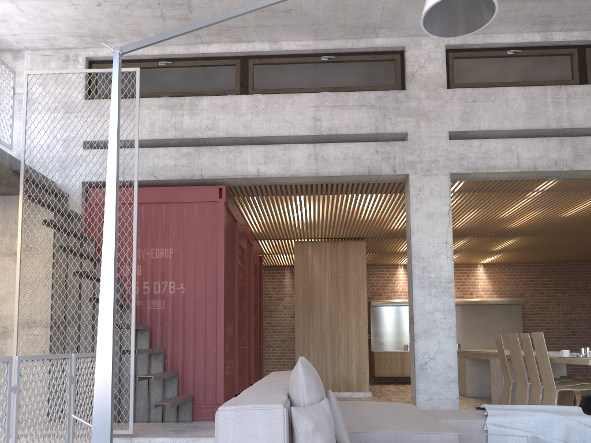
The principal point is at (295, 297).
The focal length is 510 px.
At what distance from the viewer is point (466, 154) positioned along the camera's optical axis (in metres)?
6.54

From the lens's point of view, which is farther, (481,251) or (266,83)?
(481,251)

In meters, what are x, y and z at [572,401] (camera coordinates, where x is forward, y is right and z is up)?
(6.61, 3.62, -1.36)

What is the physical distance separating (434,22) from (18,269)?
4875 millimetres

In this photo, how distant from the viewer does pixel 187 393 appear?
257 inches

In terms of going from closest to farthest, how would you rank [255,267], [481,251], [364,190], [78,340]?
1. [78,340]
2. [364,190]
3. [255,267]
4. [481,251]

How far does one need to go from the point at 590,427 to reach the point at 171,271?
16.4 ft

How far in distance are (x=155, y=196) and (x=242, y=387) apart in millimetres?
3205

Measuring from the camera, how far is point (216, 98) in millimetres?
6757

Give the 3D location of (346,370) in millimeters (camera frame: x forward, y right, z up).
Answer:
(10221, 1020, -1461)

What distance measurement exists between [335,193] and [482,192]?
2.17 metres

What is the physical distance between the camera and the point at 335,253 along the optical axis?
34.3 feet

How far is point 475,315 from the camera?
1372 cm

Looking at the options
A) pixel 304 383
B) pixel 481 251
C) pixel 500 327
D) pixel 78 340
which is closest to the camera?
pixel 304 383

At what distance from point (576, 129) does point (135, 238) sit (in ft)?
18.7

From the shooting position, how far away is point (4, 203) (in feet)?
22.1

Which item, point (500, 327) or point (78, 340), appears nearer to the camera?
point (78, 340)

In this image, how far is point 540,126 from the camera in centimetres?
654

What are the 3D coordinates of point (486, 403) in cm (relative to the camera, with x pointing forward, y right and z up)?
(891, 337, -186)

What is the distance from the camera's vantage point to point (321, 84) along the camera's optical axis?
682 centimetres

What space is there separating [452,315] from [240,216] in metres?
3.72

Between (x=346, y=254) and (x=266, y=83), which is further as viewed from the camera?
(x=346, y=254)

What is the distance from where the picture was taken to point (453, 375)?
6.30 meters
